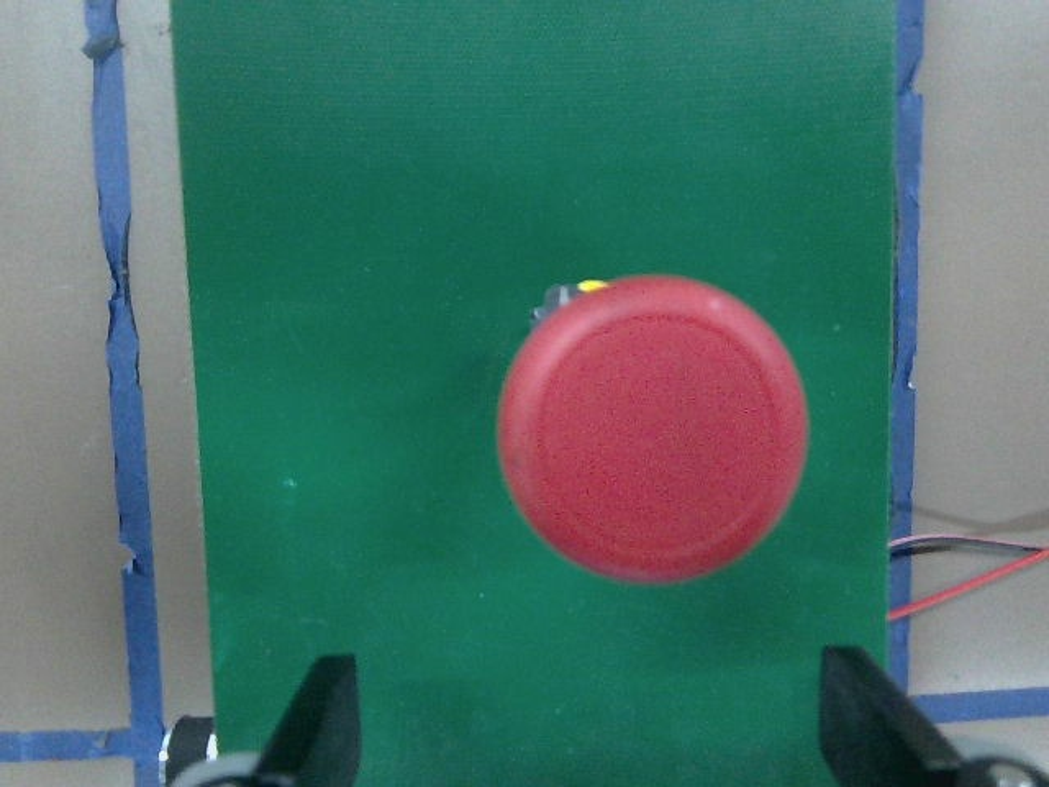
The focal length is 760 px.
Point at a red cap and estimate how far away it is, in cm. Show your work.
Position in the image: (651, 430)
Endpoints: (499, 429), (807, 429)
Apparent span = 807 − 499 = 308 px
Actual span ≈ 6.3 cm
Depth = focal length × actual span ÷ apparent span = 760 × 6.3 ÷ 308 = 15.5 cm
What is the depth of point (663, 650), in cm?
16.8
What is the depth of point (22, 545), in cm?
23.5
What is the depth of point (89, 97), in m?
0.223
